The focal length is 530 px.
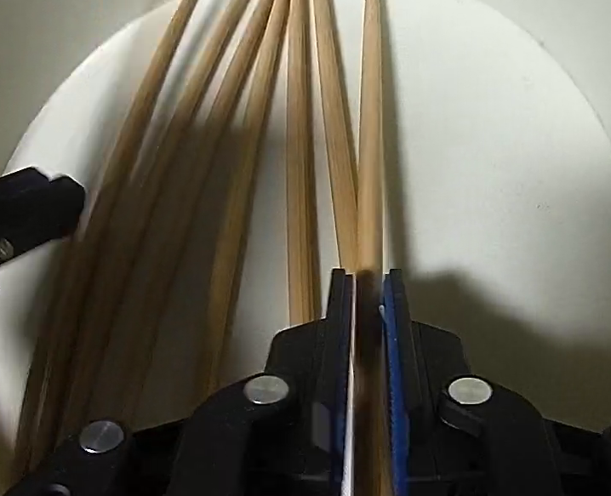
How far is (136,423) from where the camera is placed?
0.159 m

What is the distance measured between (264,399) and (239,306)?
0.275 feet

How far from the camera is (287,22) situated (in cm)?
18.7

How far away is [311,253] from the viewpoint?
15.8 cm

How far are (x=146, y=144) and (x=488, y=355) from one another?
0.470ft

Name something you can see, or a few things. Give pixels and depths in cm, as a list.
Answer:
- single chopstick [373,99]: 16.3 cm

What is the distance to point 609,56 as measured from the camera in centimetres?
11.9

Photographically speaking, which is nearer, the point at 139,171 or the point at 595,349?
the point at 595,349

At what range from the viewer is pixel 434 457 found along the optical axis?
0.234 feet

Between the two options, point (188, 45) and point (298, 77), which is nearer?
point (298, 77)

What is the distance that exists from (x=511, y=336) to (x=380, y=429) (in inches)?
1.68

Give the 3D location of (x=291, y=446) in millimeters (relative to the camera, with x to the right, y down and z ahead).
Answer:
(-3, 30, 75)

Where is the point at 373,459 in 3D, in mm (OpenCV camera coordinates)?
(16, 56, 128)

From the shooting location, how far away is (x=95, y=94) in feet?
0.707

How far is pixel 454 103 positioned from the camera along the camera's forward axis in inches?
6.20

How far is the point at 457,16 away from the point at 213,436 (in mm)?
159

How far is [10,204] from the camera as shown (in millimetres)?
132

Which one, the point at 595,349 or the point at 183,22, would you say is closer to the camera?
the point at 595,349
